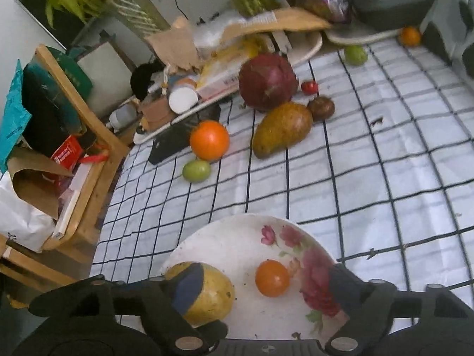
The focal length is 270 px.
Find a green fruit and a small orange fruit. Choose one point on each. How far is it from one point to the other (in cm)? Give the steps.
Green fruit: pixel (195, 170), depth ≈ 31.8 cm
Small orange fruit: pixel (209, 140), depth ≈ 30.9 cm
Difference across the image ≈ 4.0 cm
Depth difference = 31.8 − 30.9 = 0.9 cm
Total distance = √(difference across the image² + depth difference²) = √(4.0² + 0.9²) = 4.1 cm
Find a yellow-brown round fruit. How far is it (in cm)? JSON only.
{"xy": [213, 304], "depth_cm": 17.9}
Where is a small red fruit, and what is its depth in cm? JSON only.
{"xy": [309, 87], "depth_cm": 30.7}
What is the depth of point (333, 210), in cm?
22.0
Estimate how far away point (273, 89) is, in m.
0.291
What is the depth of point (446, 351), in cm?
4.5
